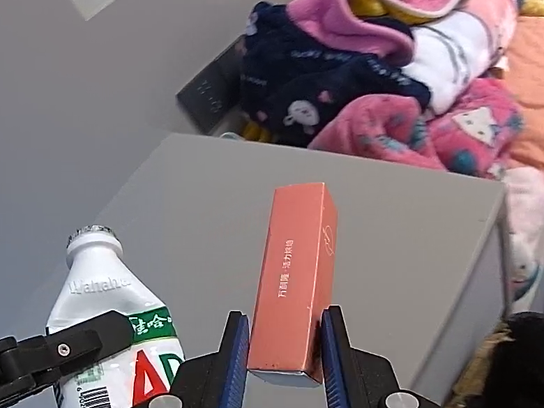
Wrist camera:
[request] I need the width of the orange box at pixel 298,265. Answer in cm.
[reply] 2.2
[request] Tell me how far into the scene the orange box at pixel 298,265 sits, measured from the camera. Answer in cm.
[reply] 13.0
